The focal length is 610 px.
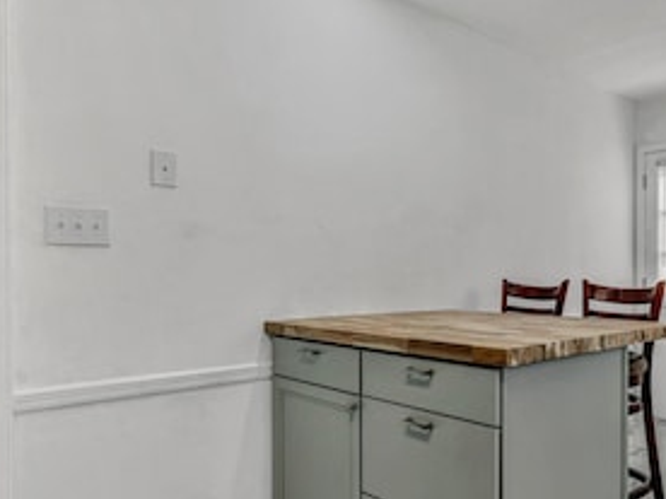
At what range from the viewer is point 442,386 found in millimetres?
1591

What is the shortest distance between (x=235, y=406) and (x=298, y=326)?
41 cm

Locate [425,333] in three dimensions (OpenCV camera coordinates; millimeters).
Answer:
(278, 245, 1751)

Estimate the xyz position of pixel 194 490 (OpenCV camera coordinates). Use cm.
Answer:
(-44, 85, 232)

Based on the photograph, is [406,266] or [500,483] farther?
[406,266]

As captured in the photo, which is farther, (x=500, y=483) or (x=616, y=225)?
(x=616, y=225)

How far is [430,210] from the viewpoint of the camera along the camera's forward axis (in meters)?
2.98

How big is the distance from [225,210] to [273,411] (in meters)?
0.77

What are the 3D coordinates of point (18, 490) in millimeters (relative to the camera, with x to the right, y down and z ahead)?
(-861, 712, 2080)

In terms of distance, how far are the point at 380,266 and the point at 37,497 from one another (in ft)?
4.70

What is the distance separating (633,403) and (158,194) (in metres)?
1.89

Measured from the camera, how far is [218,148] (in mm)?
2425

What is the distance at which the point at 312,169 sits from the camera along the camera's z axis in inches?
103

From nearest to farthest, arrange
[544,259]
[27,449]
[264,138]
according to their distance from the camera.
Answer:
[27,449], [264,138], [544,259]

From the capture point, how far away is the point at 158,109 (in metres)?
2.32

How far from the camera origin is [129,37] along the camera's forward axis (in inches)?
90.3

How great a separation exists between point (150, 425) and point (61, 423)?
0.82 feet

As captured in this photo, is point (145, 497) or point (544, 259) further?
point (544, 259)

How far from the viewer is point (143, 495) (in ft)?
7.34

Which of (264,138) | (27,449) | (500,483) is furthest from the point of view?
(264,138)

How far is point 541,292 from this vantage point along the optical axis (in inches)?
108

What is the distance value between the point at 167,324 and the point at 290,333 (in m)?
0.40

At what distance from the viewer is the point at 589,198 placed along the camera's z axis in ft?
12.3
